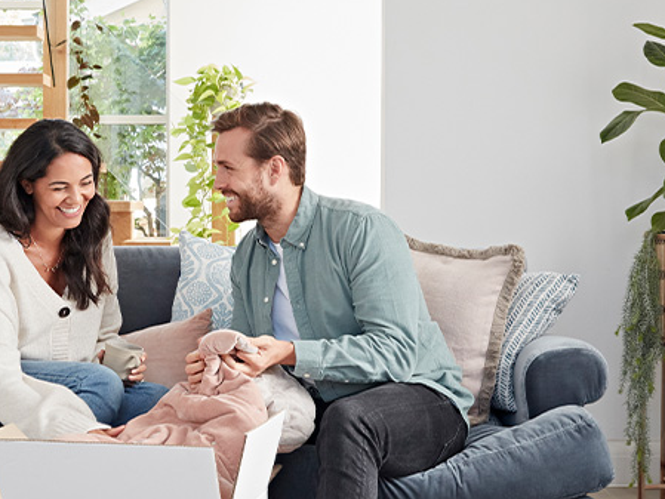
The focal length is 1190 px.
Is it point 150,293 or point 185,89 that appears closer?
point 150,293

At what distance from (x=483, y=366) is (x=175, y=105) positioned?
4.27 meters

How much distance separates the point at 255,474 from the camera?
2.06m

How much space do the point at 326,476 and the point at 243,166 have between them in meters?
0.70

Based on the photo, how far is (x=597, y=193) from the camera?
13.9 feet

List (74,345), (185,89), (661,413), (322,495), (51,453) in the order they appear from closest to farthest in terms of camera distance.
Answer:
(51,453) < (322,495) < (74,345) < (661,413) < (185,89)

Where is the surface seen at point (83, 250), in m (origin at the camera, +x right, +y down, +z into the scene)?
(-0.57, 0.00, 2.72)

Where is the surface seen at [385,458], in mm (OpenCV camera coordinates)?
(101, 411, 2417)

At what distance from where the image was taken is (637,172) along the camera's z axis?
13.9 ft

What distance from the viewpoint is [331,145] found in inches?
285

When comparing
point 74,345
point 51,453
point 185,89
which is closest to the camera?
point 51,453

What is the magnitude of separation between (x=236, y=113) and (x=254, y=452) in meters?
0.85

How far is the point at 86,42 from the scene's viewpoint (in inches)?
260

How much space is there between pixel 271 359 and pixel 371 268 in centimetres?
30

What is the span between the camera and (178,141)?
6847 mm

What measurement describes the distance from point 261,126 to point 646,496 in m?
2.13

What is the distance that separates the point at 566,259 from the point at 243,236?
1.73 meters

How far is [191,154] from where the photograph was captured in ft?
21.3

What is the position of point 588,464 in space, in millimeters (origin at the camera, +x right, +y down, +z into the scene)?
(536, 452, 2645)

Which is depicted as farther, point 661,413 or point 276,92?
point 276,92

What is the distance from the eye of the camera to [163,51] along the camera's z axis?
275 inches

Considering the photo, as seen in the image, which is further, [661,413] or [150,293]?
[661,413]

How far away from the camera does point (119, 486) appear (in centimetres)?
191
